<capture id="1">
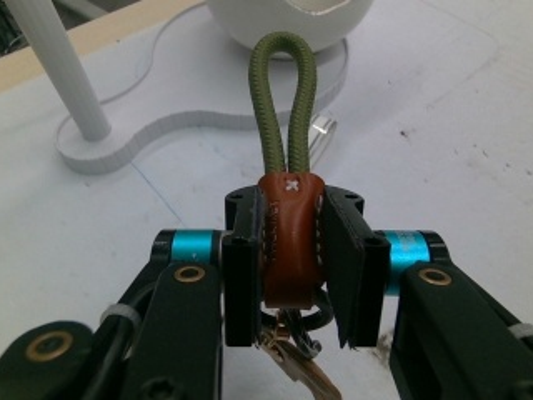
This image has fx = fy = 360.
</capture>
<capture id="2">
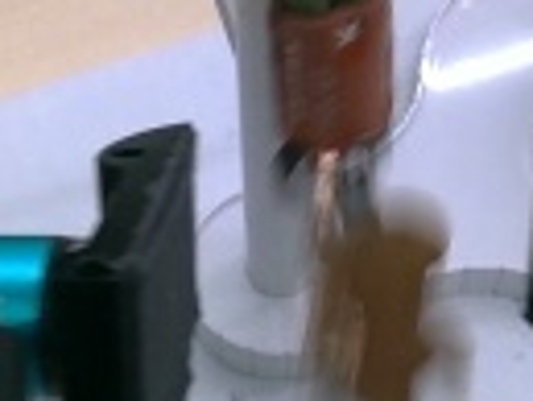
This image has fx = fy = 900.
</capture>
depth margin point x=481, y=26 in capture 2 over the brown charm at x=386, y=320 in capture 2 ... 6.3 inches
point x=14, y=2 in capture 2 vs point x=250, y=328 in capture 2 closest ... point x=250, y=328 in capture 2
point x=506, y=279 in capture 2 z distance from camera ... 10.5 inches
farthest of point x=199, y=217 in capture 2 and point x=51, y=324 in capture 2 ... point x=199, y=217 in capture 2
